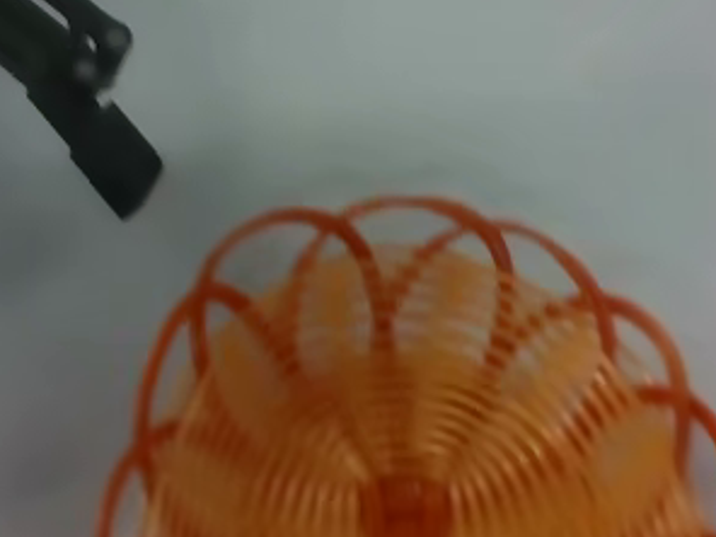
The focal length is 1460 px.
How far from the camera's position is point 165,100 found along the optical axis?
0.390m

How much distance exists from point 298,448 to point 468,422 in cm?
3.8

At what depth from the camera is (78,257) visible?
36.2 centimetres

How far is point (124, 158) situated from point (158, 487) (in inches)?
2.68

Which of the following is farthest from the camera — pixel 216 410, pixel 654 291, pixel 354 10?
pixel 354 10

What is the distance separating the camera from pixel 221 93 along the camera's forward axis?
0.391 m

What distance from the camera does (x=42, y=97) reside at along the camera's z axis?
299mm

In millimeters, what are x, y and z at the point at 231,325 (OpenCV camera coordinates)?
(-27, 12, 312)

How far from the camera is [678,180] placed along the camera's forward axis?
37.8cm

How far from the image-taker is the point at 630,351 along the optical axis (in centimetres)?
31.4

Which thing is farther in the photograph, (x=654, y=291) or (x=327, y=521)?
(x=654, y=291)

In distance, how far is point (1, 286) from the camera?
358 mm

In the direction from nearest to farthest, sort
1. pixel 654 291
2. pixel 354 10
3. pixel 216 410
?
pixel 216 410
pixel 654 291
pixel 354 10

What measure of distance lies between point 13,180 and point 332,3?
0.337 ft

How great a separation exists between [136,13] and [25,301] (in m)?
0.097

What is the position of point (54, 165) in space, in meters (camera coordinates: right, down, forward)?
(-0.079, -0.027, 0.377)

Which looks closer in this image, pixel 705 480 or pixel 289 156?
pixel 705 480

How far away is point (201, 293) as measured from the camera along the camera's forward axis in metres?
0.305

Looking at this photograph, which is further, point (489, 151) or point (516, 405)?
point (489, 151)

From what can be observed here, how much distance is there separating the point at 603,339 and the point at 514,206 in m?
0.066

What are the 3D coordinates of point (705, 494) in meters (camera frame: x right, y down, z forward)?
(0.076, 0.049, 0.332)

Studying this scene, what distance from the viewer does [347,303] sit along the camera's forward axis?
1.071ft

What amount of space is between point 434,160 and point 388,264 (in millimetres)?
60
